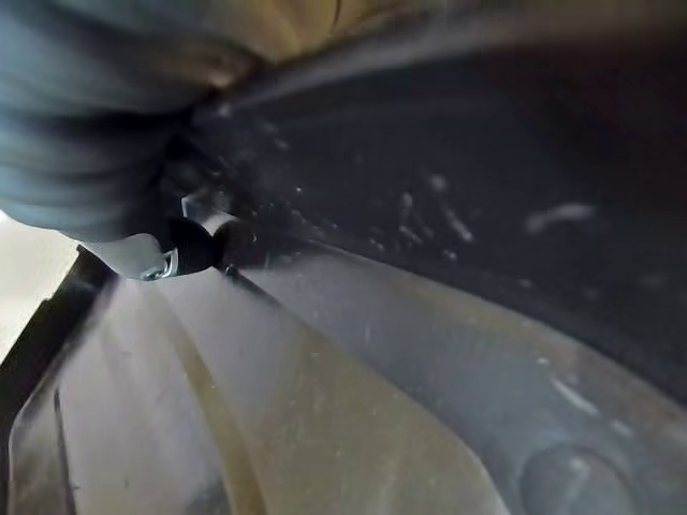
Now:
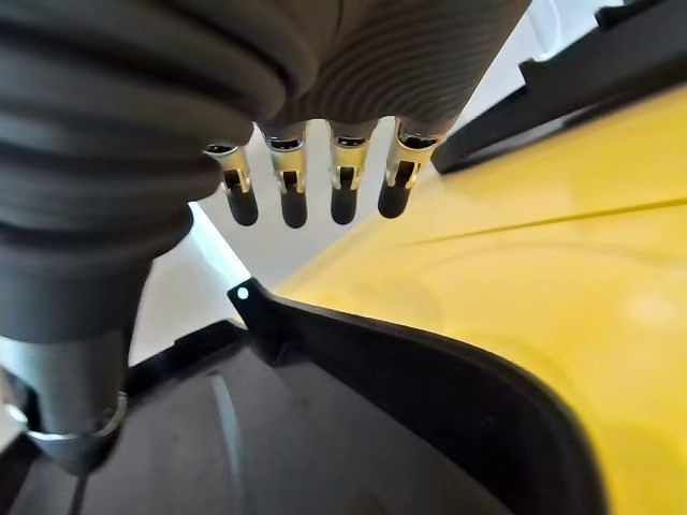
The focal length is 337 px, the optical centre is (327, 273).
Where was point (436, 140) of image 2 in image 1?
moved
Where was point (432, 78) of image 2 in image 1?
moved
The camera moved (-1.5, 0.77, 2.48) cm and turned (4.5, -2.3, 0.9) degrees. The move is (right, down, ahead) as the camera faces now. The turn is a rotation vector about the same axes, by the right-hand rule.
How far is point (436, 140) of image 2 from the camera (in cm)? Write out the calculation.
Match in image 1: it moved, so can't triangulate
Depth ~ 11.2 cm
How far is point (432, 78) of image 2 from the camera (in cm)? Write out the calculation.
Match in image 1: it moved, so can't triangulate
Depth ~ 7.8 cm
